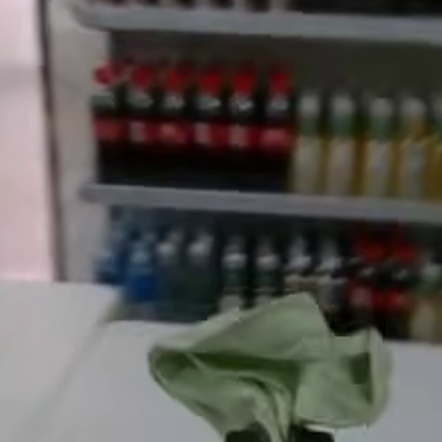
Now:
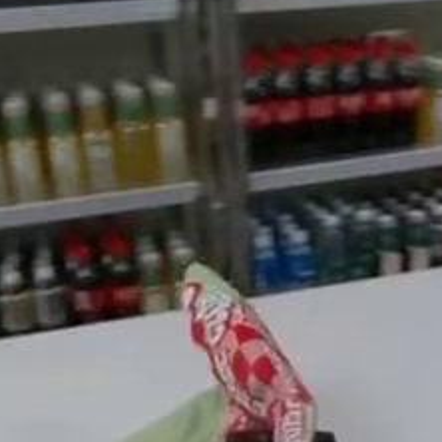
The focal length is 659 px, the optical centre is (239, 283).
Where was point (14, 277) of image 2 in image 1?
[304, 261]
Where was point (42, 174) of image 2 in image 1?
[354, 173]
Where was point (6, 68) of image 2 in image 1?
[330, 67]
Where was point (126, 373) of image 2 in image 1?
out of view
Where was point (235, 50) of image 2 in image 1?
out of view
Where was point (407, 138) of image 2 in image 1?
out of view
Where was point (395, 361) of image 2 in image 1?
out of view
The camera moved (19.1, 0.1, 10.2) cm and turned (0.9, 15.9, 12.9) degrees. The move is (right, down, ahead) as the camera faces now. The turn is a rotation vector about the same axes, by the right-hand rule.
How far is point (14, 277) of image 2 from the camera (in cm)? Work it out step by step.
Match in image 1: (304, 261)
Lens distortion: small
With the camera's turn undone = (304, 261) rotated by (-0.9, -15.9, -12.9) degrees = (116, 278)
Parallax in x = 116 - 14 = 102 px
Pixels from centre = 116 - 239 = -123 px
Depth = (focal length * move right - pixels from centre * move ahead) / parallax = (659 * 19.1 - (-123) * 10.2) / 102 = (12586.9 - (-1254.6)) / 102 = 13841.5 / 102 = 135.7 cm
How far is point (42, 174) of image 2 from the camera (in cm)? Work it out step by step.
Match in image 1: (354, 173)
Lens distortion: small
With the camera's turn undone = (354, 173) rotated by (-0.9, -15.9, -12.9) degrees = (145, 182)
Parallax in x = 145 - 42 = 103 px
Pixels from centre = 145 - 239 = -94 px
Depth = (focal length * move right - pixels from centre * move ahead) / parallax = (659 * 19.1 - (-94) * 10.2) / 103 = (12586.9 - (-958.8)) / 103 = 13545.7 / 103 = 131.5 cm
